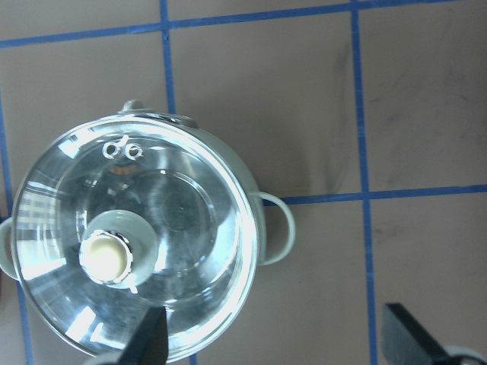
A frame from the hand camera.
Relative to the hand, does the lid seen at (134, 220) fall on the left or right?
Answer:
left
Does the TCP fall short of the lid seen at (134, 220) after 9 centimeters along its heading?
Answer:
yes
